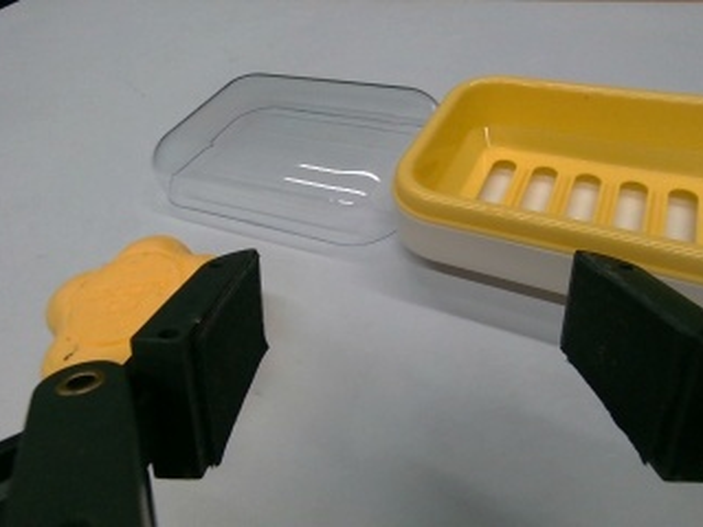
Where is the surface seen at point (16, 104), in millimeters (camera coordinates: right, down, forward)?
(-243, -116, 356)

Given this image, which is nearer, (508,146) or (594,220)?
(594,220)

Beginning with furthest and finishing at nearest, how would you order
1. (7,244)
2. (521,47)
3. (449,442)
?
1. (521,47)
2. (7,244)
3. (449,442)

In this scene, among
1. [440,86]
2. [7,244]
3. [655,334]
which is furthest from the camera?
[440,86]

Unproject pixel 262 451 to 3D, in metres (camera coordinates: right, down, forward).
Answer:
(-0.027, 0.057, 0.145)

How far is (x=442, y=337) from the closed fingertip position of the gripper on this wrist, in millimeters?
57

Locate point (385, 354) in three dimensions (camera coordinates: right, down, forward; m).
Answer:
(0.012, 0.031, 0.162)

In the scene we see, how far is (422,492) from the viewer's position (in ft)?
0.426

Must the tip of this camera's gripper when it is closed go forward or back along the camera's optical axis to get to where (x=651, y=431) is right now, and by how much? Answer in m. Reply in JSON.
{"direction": "back", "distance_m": 0.040}

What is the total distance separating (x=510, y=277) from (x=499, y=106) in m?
0.089

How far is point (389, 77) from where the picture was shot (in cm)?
29.6

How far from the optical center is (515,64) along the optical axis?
28.7cm

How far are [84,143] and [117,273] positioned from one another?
0.180 metres

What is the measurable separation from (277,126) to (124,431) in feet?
0.791

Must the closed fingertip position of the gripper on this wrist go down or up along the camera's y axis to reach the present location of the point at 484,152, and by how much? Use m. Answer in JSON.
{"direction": "up", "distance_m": 0.057}

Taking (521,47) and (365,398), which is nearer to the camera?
(365,398)

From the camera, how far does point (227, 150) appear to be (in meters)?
0.267

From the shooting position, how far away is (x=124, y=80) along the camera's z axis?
35.8 centimetres

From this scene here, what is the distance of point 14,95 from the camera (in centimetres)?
37.0

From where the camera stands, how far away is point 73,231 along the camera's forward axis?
0.237m

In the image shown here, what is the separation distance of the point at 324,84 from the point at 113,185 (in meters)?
0.139

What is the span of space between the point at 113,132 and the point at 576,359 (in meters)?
0.302

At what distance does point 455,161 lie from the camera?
201mm

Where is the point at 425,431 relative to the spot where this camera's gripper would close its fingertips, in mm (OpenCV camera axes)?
(8, 44, 29)

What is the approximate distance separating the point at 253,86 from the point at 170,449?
0.285 metres

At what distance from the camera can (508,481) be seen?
12.8 cm

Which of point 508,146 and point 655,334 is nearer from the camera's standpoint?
point 655,334
